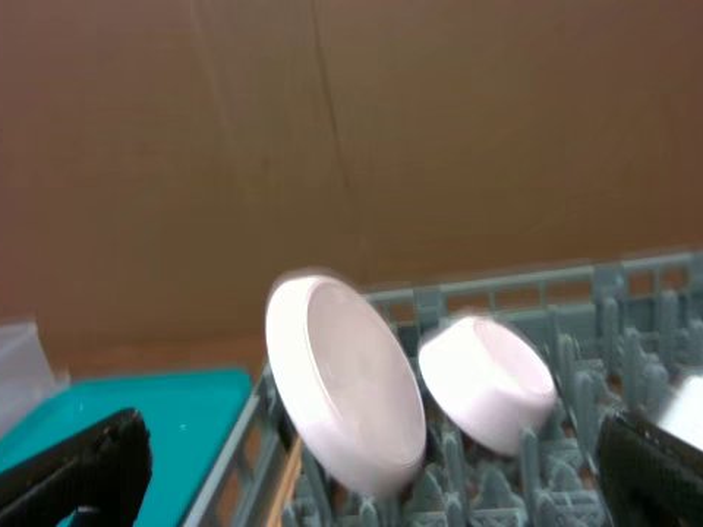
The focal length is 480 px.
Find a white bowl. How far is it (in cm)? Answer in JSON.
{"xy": [486, 374], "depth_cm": 35.5}
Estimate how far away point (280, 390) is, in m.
0.301
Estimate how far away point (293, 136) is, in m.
0.603
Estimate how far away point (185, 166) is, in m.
0.640
